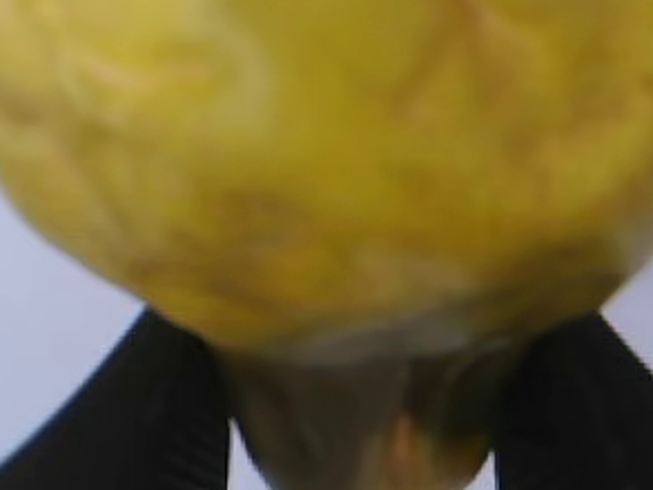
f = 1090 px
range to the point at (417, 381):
0.10m
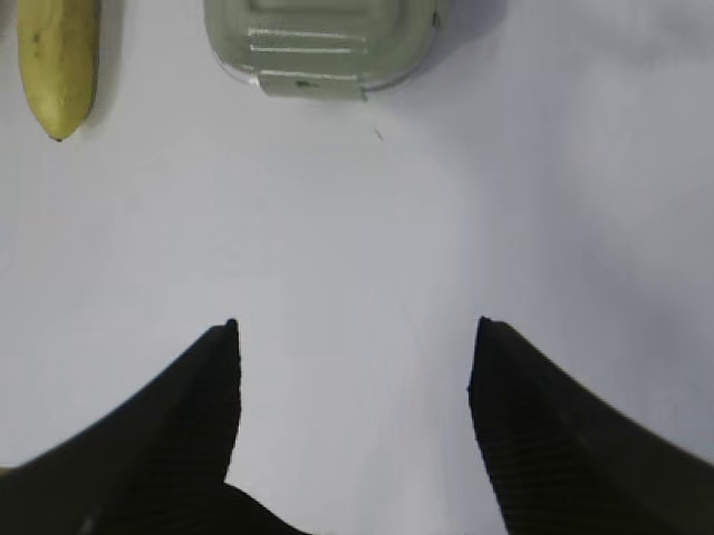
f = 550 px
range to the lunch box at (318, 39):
0.22m
